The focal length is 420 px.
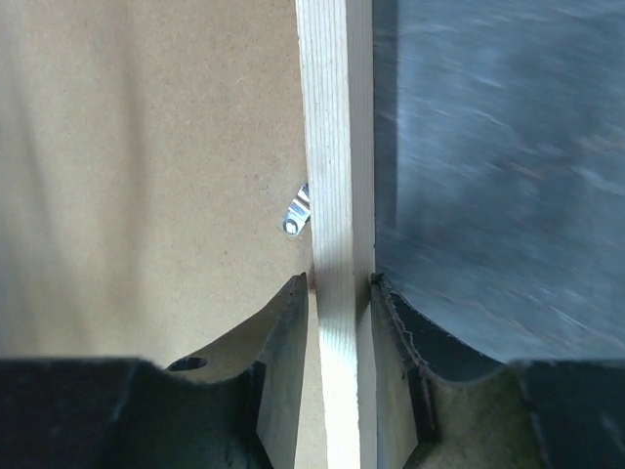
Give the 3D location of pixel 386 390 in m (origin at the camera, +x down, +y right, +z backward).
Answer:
(0.034, 0.016, -0.090)

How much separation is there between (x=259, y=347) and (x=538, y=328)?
0.327 feet

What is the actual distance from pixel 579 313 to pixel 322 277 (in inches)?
3.22

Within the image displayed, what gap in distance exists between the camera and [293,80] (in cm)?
14.2

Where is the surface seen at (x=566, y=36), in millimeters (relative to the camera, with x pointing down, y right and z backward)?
(-52, 66, -105)

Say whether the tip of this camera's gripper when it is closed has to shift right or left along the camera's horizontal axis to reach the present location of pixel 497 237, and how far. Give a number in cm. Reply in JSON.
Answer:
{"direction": "right", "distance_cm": 5.0}

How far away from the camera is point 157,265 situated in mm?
206

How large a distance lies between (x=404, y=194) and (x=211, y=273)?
0.096 metres

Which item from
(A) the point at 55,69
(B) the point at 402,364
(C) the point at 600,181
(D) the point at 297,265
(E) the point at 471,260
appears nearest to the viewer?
(B) the point at 402,364

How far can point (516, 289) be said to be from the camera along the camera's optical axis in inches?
5.24

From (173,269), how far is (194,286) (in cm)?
1.4

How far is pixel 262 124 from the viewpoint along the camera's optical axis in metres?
0.153

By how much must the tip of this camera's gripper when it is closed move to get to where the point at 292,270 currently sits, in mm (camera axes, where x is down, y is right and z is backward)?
(-3, -17, -20)

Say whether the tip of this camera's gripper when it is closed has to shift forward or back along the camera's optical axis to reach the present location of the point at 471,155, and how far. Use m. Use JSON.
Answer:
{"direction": "back", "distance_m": 0.024}

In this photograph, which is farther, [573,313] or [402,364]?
[573,313]

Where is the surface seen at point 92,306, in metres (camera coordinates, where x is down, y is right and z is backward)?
(0.040, -0.123, -0.244)

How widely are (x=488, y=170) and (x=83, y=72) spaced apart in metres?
0.169

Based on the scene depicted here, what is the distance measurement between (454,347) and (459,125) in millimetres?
72

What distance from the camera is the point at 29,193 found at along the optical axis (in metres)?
0.234

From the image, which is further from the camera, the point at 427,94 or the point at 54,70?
the point at 54,70

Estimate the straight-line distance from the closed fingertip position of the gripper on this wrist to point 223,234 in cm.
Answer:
5.8

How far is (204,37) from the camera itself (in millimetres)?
152

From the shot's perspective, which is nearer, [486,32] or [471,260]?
[486,32]

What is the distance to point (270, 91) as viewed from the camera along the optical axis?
0.483 ft

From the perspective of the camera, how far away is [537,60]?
0.109 m

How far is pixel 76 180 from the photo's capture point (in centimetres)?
21.2

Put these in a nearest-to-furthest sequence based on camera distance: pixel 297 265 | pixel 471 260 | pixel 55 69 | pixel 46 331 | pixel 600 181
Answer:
1. pixel 600 181
2. pixel 471 260
3. pixel 297 265
4. pixel 55 69
5. pixel 46 331
